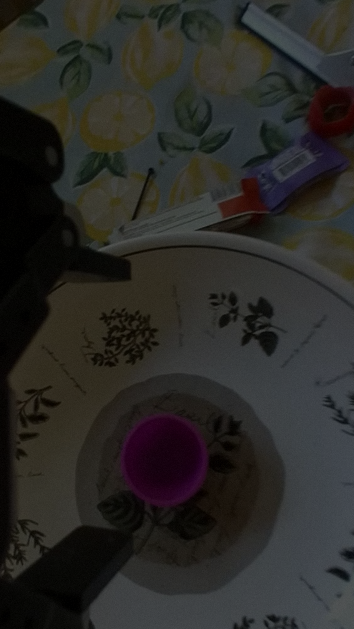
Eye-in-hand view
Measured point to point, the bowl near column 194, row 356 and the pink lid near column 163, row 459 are 8.0 cm apart.
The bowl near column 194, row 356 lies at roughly 35.3 cm from the camera.
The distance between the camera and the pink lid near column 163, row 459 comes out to 32.2 cm.
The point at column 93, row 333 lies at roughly 35.7 cm from the camera.
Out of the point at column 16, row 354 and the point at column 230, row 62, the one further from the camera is the point at column 230, row 62.
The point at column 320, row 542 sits 29.4 cm from the camera.
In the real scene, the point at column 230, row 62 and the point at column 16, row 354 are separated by 45.1 cm, point to point.
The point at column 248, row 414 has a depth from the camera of 33.4 cm.
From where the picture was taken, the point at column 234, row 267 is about 32.3 cm away.
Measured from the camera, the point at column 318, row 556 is 29.1 cm away.
